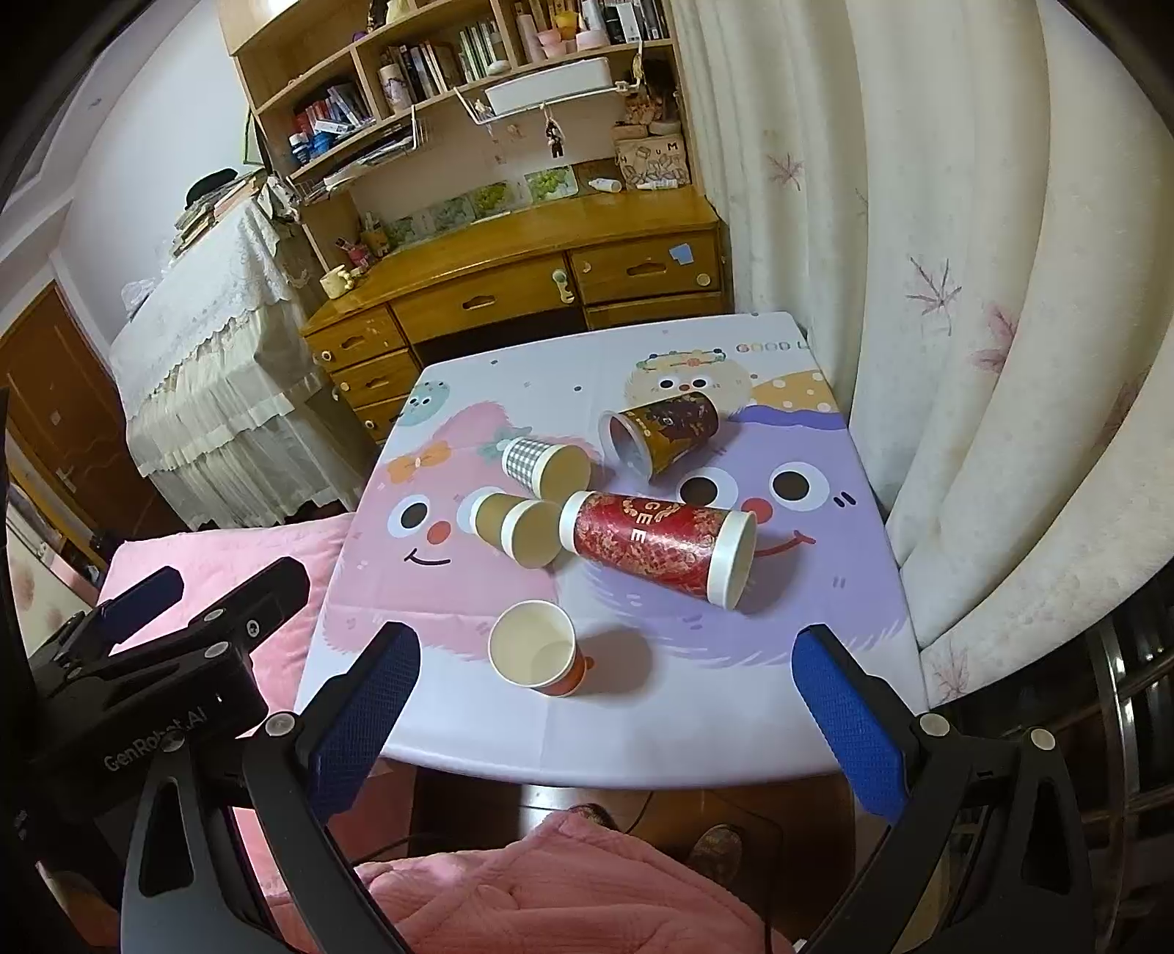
> How long does the printed cup located at 698,551 measure from end to end? Roughly is fine.
19 centimeters.
> Give me the range from the camera to the printed cup located at 698,551. Roughly is fine.
38 centimeters.
> Set the gripper width for the printed cup located at 698,551: how wide is it? Roughly is fine.
7 centimeters.
